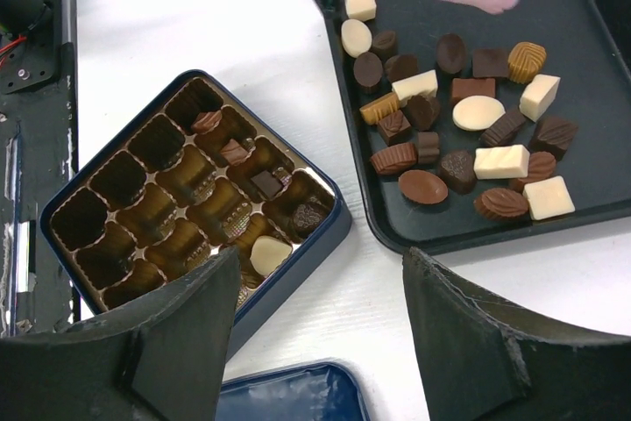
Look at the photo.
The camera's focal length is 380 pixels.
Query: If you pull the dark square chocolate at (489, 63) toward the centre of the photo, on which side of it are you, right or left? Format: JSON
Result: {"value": "left"}
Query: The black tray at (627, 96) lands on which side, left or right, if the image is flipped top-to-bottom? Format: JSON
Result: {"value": "right"}
